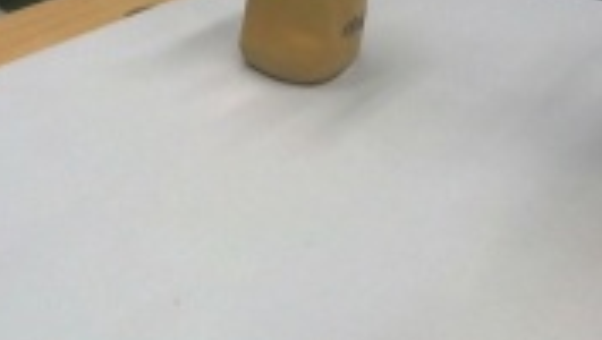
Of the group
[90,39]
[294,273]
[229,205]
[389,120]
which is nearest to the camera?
[294,273]

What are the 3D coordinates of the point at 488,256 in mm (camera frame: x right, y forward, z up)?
(82, 341, -38)

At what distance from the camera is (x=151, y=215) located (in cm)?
34.2

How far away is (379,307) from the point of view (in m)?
0.31

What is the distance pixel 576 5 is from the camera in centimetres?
58.3

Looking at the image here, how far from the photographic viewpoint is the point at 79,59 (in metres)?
0.45

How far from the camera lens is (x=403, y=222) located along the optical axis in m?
0.35

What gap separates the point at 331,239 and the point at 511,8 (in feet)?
1.01

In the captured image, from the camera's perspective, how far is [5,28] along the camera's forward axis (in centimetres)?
51.3

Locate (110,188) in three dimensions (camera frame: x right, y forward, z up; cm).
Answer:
(-9.3, 35.6, -0.9)

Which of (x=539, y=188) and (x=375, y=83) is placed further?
(x=375, y=83)

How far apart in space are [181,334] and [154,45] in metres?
0.24

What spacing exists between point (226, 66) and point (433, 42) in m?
0.15

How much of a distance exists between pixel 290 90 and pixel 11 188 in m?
0.17

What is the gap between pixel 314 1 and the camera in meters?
0.42

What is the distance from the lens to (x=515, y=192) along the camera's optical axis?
381mm

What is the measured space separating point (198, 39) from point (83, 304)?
0.24 metres

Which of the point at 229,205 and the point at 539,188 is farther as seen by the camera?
the point at 539,188

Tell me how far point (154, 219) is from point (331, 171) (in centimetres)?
9.5

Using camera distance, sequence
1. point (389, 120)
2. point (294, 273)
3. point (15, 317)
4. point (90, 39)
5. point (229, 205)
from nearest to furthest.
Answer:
point (15, 317) → point (294, 273) → point (229, 205) → point (389, 120) → point (90, 39)

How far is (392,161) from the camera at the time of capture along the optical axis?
0.39 metres

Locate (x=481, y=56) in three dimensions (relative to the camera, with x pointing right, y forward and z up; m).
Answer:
(0.119, 0.499, 0.077)

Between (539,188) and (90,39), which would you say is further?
(90,39)
